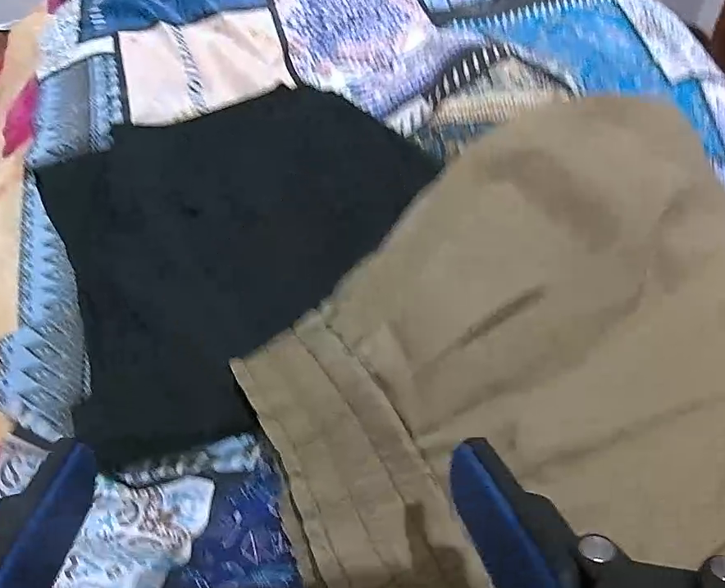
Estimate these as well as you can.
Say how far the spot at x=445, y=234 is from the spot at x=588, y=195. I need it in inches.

Around 2.8 in, point to point.

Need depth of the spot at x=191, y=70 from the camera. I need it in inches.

Depth: 16.2 in.

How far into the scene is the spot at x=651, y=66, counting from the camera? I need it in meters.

It's roughly 0.437 m from the lens.

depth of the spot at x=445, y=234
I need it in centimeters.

Around 23.0 cm.

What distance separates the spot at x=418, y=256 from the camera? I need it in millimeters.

Depth: 228 mm.

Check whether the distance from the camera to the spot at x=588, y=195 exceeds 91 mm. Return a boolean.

true

